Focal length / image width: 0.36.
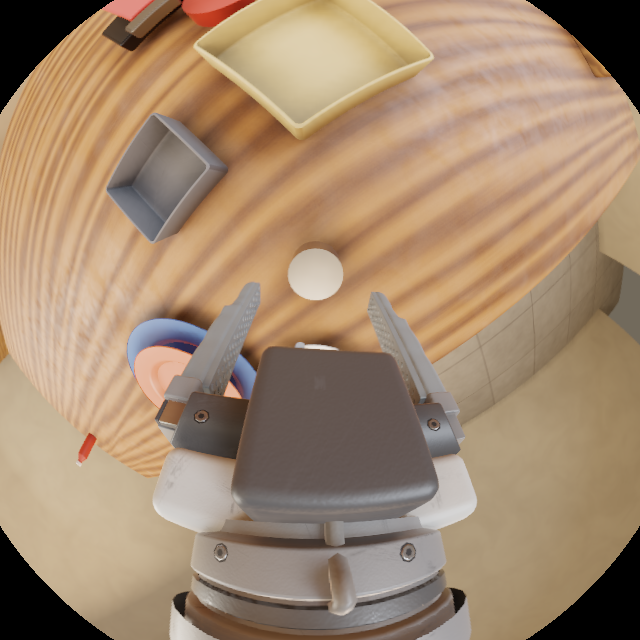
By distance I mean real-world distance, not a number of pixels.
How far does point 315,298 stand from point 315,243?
0.057 m

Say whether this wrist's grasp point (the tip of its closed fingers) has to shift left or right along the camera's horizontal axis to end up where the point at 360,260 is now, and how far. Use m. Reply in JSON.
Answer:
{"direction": "right", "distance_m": 0.049}

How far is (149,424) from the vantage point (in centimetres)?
44.7

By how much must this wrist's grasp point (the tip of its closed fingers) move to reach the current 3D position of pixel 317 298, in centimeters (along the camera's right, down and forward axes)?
(0.1, -0.5, 6.5)

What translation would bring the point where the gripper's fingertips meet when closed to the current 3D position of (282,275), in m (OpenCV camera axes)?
(-0.039, -0.033, 0.087)

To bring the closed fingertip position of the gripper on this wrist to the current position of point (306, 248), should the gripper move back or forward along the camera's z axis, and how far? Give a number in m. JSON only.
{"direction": "forward", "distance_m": 0.044}

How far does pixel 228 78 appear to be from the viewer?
0.129 m

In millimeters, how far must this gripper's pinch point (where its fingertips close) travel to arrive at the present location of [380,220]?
125

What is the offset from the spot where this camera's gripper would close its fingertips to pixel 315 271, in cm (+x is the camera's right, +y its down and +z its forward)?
(-0.1, -3.0, 5.0)

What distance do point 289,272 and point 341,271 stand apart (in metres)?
0.050

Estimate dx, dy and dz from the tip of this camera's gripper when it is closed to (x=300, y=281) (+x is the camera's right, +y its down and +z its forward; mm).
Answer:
(-16, -21, 55)

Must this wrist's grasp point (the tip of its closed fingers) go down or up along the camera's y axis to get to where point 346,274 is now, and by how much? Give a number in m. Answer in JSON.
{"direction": "up", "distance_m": 0.034}

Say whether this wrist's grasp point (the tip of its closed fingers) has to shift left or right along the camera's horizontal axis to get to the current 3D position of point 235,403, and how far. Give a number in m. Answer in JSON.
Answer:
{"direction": "left", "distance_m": 0.021}

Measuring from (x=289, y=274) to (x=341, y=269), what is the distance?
0.166ft

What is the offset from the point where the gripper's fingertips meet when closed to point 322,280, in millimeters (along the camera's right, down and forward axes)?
(6, -22, 55)

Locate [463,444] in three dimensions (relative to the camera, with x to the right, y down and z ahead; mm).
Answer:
(1578, 1369, 1919)

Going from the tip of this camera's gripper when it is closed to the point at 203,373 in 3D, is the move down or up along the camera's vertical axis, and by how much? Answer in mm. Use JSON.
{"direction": "down", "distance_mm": 38}

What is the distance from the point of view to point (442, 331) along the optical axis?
0.301 m

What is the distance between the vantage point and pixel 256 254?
240mm

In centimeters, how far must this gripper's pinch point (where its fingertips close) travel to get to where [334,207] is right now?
11.1
